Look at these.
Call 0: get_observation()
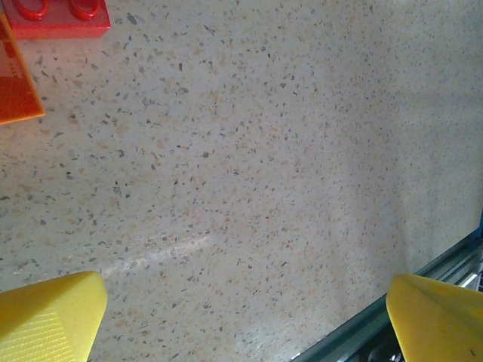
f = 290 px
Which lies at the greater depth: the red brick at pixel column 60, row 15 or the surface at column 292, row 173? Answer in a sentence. The surface at column 292, row 173, it's more distant.
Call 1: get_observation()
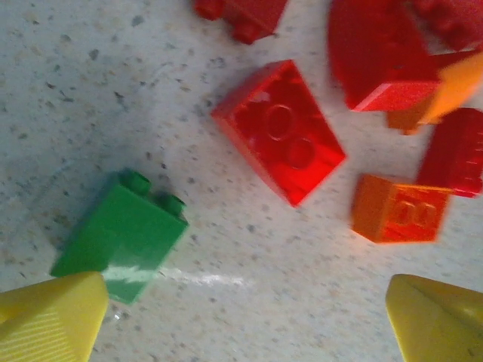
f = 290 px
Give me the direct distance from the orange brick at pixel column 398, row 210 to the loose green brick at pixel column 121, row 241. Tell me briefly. Just about 13.0 cm.
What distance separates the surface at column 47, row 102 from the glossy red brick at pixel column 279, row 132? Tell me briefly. Around 8.0 cm.
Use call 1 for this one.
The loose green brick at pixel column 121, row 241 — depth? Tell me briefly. Maybe 10.2 cm.
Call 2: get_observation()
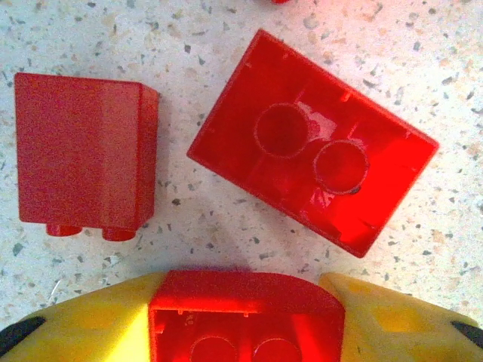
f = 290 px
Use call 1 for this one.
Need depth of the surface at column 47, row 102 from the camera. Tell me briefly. Maybe 9.6 cm.
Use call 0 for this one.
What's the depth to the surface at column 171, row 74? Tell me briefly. 14.6 cm.
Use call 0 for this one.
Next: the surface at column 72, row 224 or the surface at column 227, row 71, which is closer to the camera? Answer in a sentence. That's the surface at column 72, row 224.
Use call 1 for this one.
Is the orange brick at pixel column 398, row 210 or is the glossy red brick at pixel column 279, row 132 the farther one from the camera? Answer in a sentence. The orange brick, it's more distant.
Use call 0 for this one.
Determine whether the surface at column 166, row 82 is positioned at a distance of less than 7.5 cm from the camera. nope
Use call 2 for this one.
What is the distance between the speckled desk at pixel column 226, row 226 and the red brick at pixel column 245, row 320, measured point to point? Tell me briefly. About 2.8 cm, straight-line.
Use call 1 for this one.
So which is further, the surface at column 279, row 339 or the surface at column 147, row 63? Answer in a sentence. It would be the surface at column 279, row 339.
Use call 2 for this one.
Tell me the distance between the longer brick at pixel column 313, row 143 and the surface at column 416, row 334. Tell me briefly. Roughly 4.5 cm.
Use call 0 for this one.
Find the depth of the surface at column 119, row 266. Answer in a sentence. It's about 15.0 cm away.
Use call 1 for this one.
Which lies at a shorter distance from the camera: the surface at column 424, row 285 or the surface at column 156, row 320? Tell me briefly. the surface at column 424, row 285
